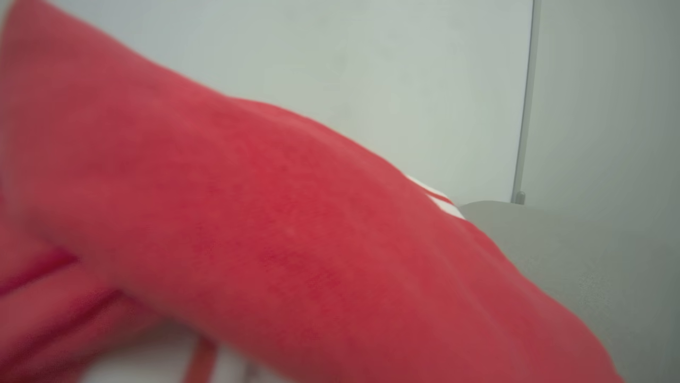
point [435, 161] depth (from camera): 71 cm
